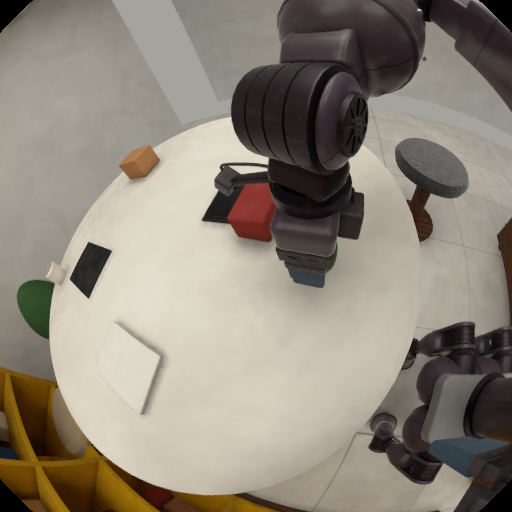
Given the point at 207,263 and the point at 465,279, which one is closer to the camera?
the point at 207,263

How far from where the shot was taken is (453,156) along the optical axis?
649 millimetres

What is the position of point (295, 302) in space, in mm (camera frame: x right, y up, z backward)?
(59, -69, -295)

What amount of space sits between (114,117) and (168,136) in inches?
34.78

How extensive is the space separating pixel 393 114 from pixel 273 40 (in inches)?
91.29

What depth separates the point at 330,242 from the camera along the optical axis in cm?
14.5

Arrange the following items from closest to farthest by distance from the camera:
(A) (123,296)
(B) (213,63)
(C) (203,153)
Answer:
(A) (123,296)
(C) (203,153)
(B) (213,63)

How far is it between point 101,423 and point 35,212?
6.479 ft

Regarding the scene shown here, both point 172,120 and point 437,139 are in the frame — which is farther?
point 172,120

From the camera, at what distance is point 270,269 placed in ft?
1.093

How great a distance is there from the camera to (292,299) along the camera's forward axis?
0.298 metres

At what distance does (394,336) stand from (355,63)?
0.306 m

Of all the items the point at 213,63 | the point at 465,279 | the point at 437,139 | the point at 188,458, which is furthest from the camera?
the point at 213,63

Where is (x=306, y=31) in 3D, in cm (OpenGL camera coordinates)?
(3.3, 14.7, -7.2)

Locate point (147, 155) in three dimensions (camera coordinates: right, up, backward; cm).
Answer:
(-41.0, 38.0, -63.4)

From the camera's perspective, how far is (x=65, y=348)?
0.378m

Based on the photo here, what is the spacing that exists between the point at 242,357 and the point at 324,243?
215mm

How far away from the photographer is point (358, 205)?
0.515ft

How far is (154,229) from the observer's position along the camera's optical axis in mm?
477

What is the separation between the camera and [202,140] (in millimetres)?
674

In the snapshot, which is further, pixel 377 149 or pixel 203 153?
pixel 377 149

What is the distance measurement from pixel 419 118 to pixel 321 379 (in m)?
3.248

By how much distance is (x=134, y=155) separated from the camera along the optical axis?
0.616 metres
